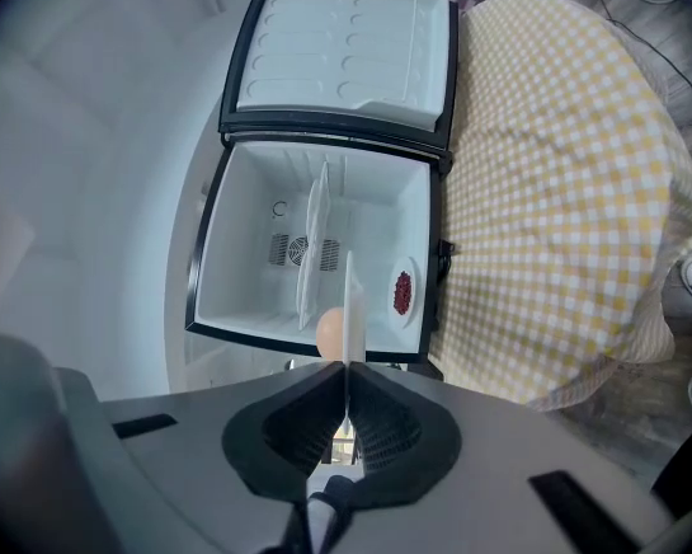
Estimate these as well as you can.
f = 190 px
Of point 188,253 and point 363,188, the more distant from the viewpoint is point 188,253.
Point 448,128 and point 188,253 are 170.2 cm apart.
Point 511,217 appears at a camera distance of 19.8 cm.
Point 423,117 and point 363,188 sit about 22.9 cm from each other.
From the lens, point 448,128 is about 28.2 cm away.
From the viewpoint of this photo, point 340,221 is 54.0 cm away.
